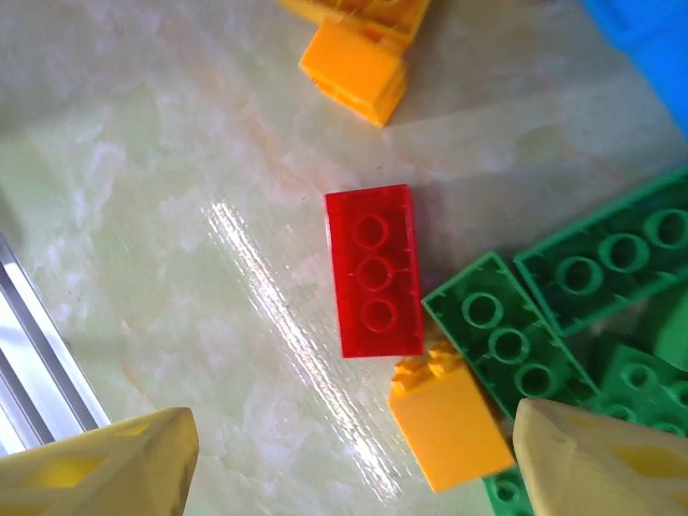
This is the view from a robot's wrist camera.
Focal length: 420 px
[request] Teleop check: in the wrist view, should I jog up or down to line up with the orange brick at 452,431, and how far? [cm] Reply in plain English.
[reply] In the wrist view, the vertical jog that puts the tool tip in line with the orange brick at 452,431 is 4.5 cm down.
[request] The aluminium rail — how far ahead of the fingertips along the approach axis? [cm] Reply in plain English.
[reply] Looking down the gripper's axis, the fingertips are behind the aluminium rail by 10.9 cm.
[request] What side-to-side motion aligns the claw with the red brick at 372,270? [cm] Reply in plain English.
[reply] Measured left/right from the fingertips, the red brick at 372,270 sits 0.8 cm to the right.
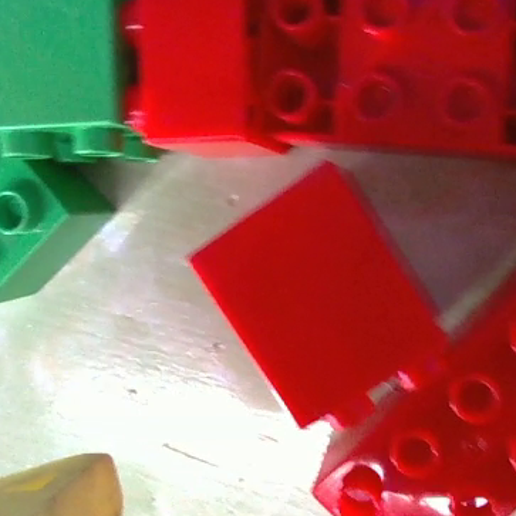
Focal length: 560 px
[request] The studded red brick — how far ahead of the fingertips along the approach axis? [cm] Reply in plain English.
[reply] Looking down the gripper's axis, the fingertips are behind the studded red brick by 1.3 cm.
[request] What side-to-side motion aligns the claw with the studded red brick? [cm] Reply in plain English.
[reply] Measured left/right from the fingertips, the studded red brick sits 2.8 cm to the right.
